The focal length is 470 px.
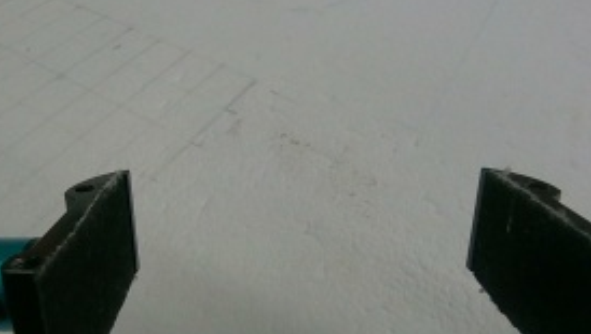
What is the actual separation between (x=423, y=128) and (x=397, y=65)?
0.044 m

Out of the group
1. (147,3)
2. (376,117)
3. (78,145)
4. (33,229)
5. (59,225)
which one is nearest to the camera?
(59,225)

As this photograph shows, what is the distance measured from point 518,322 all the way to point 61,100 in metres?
0.191

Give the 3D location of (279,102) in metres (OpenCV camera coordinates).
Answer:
(-0.008, -0.028, 0.208)

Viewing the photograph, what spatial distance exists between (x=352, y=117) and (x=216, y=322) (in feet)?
0.348

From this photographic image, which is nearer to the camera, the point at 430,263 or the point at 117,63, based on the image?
the point at 430,263

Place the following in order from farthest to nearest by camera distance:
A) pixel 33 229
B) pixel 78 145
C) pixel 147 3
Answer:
pixel 147 3 → pixel 78 145 → pixel 33 229

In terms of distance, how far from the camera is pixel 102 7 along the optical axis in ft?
0.824

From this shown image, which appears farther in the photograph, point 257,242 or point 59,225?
point 257,242

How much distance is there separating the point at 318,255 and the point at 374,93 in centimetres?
9.0

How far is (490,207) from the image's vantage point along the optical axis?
9.8cm

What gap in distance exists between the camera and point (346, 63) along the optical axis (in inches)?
9.06

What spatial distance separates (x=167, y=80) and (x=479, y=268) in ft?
0.524

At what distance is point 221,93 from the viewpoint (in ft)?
0.685

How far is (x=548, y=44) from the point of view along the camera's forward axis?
0.828 ft

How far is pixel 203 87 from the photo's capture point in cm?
21.1

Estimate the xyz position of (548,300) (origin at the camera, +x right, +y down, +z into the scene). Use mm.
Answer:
(42, 23, 82)

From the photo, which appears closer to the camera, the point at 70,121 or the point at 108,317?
the point at 108,317

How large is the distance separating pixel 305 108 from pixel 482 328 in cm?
10.9

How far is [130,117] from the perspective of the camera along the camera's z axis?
0.640ft

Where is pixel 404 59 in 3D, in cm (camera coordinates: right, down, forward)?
(5.2, -5.2, 23.6)

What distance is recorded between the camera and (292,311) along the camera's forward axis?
0.143 meters

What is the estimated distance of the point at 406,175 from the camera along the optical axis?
18.4 cm
